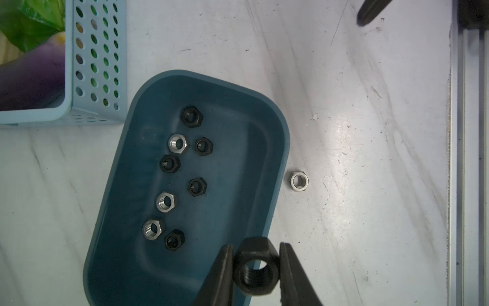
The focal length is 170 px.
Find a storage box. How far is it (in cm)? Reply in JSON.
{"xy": [283, 138], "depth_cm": 17.5}
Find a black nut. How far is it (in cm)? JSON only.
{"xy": [256, 274], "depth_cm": 9.1}
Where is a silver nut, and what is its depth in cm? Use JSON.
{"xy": [298, 181], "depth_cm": 23.0}
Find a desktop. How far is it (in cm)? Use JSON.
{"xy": [357, 132], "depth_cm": 23.3}
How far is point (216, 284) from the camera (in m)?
0.067
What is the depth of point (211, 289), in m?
0.065
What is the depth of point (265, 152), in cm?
22.8
